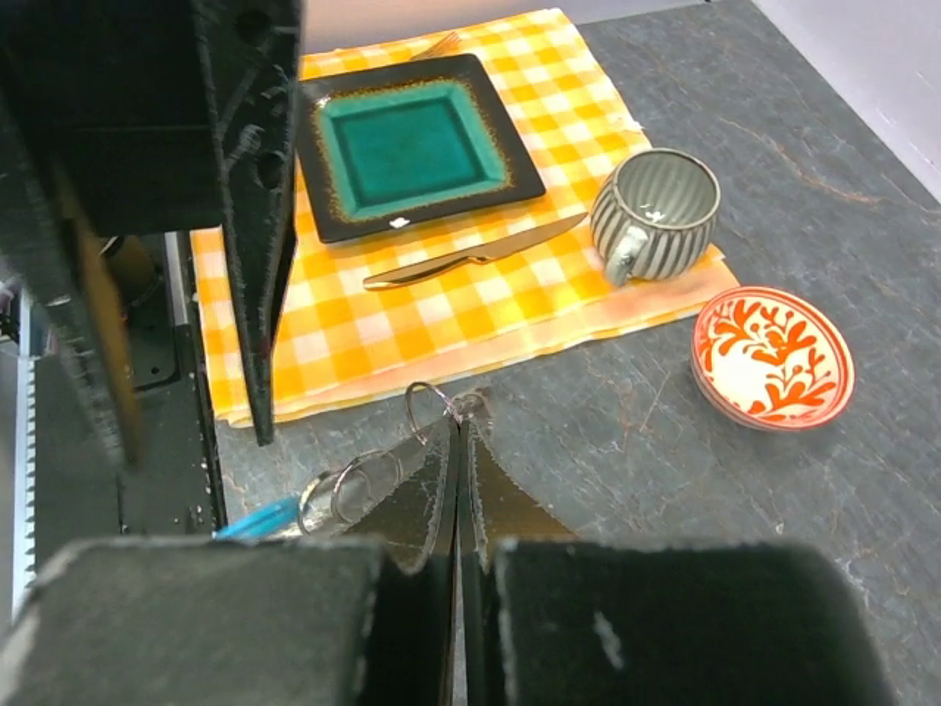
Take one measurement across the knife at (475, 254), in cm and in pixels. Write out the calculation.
True size ≈ 19.9 cm
Edge pixels: (366, 288), (577, 224)
Apparent size = √((577 − 366)² + (288 − 224)²) = 220 px
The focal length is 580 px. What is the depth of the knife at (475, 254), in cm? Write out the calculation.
Distance = focal length × true size / apparent size = 580 × 19.9 / 220 = 52.5 cm
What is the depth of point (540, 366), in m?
0.46
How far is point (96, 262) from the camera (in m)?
0.16
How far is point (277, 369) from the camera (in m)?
0.44
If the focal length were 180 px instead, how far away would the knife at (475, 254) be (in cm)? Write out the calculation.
Distance = focal length × true size / apparent size = 180 × 19.9 / 220 = 16.3 cm
